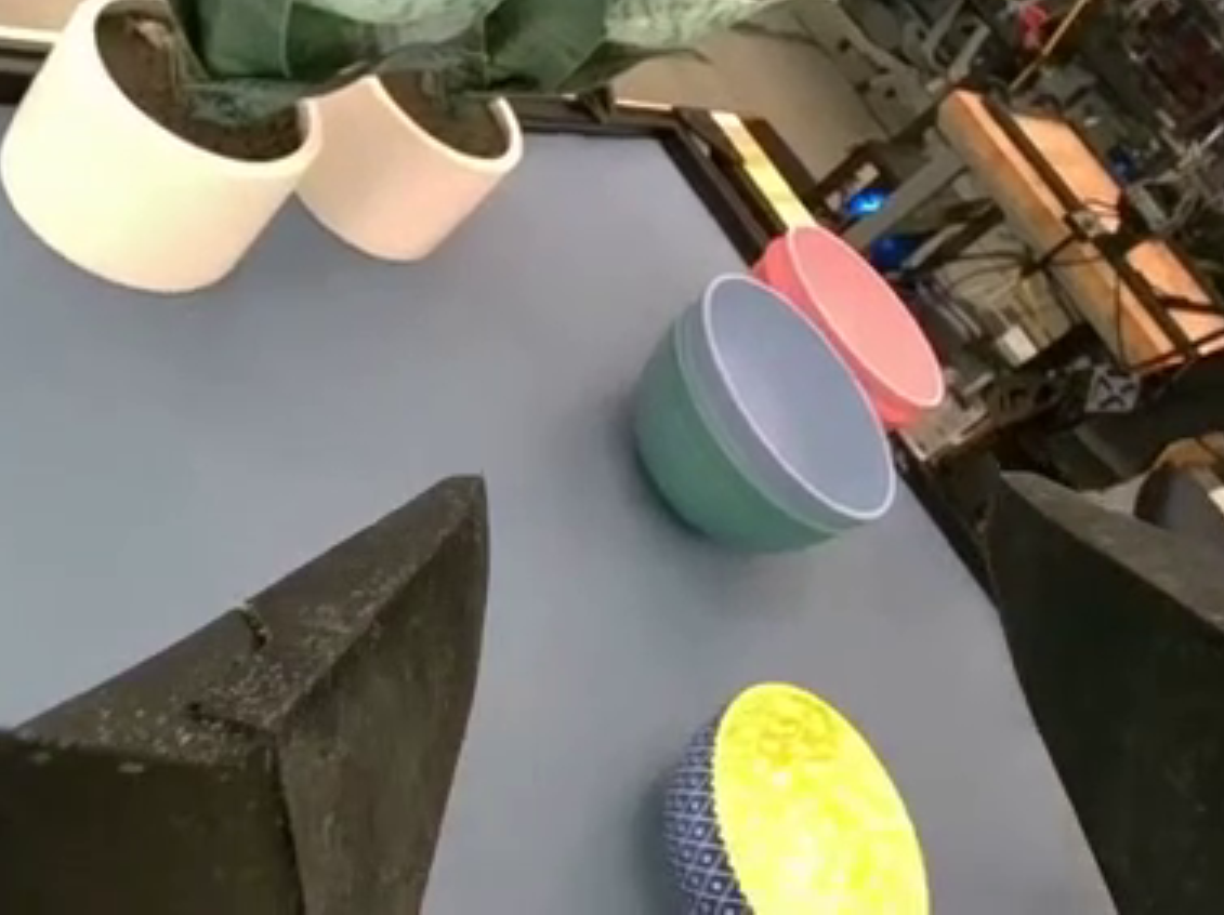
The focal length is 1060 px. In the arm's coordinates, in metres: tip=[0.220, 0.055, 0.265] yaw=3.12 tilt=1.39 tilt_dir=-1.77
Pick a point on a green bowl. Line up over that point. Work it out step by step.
Green bowl: at (719, 504)
Going straight down, the gripper lands: below the picture
Error right in the picture ~ 0.222 m
Error up in the picture ~ 0.316 m
Picture right, in the arm's axes = (cos(yaw), sin(yaw)) = (cos(3.12), sin(3.12)) = (-1.000, 0.022)
Picture up, in the arm's axes = (-sin(yaw), cos(yaw)) = (-0.022, -1.000)
Move = error right * picture right + error up * picture up = 0.222 * (-1.000, 0.022) + 0.316 * (-0.022, -1.000) = (-0.229, -0.311) m
Goal = tip + move = (0.220, 0.055) + (-0.229, -0.311) = (-0.009, -0.256) m
Length of the move = sqrt((-0.229)**2 + (-0.311)**2) = 0.386 m
Lined up before the move (within 0.02 m)? 0.386 >= 0.02, so no
